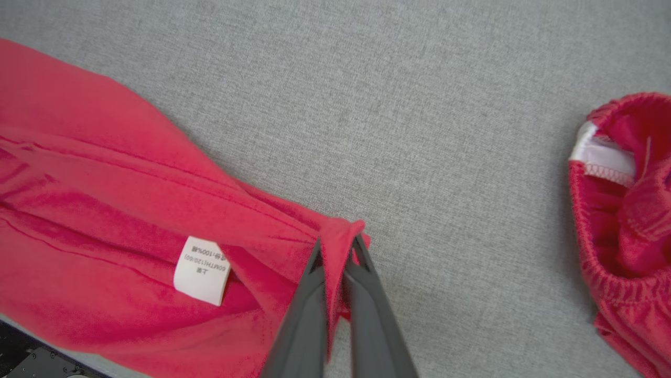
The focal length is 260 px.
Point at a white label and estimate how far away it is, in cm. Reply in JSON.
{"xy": [203, 265], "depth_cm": 12.1}
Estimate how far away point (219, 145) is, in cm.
13.5
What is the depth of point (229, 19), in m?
0.144
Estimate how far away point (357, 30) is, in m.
0.146
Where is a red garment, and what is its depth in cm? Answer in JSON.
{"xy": [112, 189], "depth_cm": 11.9}
